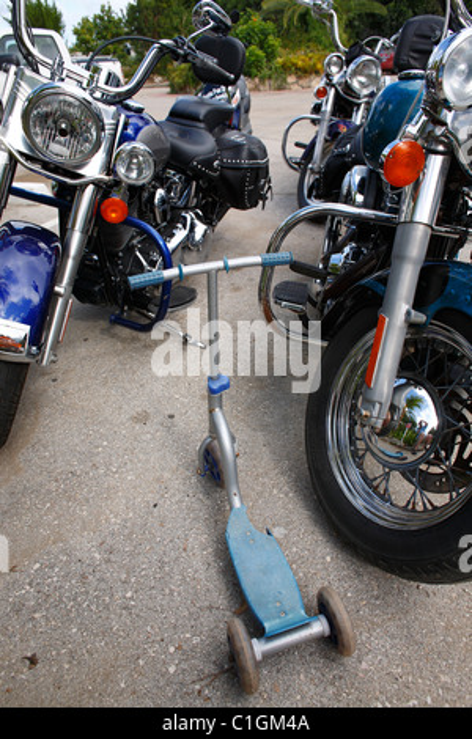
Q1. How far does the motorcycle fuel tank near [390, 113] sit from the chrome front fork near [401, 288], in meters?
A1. 0.509m

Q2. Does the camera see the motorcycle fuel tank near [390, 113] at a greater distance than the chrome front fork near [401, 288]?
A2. Yes

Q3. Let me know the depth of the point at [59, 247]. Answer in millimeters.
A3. 1505mm

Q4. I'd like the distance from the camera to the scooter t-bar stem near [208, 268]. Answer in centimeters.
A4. 111.9cm

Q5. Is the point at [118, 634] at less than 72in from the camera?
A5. Yes

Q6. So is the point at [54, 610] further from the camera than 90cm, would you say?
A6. Yes

